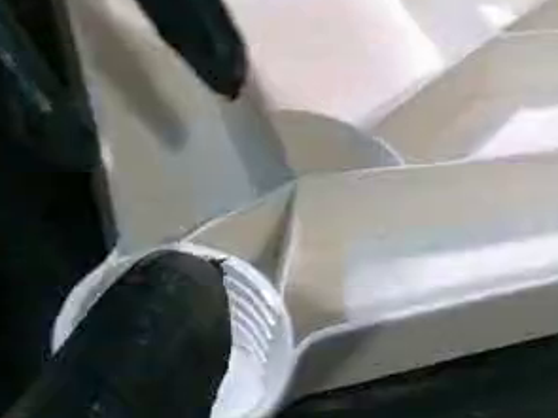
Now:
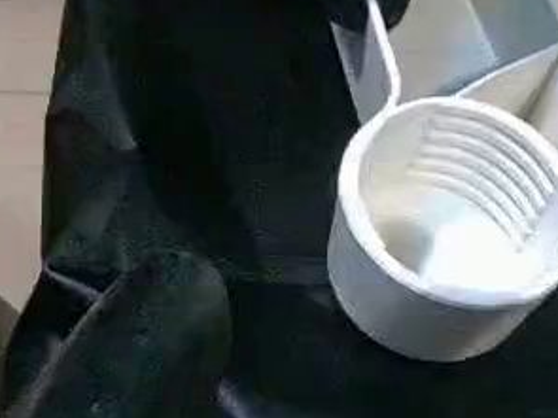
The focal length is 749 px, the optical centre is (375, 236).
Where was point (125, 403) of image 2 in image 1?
on the gripper
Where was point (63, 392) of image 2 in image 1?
on the gripper
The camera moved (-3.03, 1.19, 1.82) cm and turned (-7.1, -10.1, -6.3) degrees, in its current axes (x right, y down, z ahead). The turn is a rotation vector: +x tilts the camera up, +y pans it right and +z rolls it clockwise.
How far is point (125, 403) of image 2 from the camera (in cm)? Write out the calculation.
Match in image 1: it moves with the camera, so can't triangulate
Depth by eye ~ 6.5 cm
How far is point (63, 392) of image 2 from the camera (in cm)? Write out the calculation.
Match in image 1: it moves with the camera, so can't triangulate
Depth by eye ~ 6.5 cm
